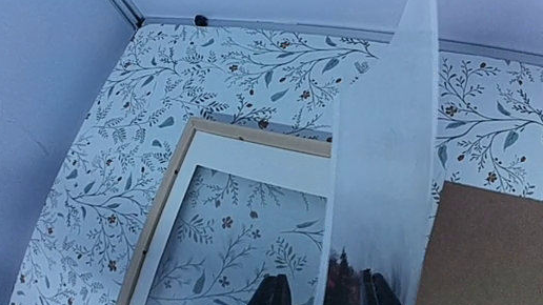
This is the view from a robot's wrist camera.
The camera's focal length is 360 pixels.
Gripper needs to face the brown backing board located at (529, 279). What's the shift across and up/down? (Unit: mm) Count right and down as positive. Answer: (242, 232)
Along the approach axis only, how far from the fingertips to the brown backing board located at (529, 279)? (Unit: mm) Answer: 150
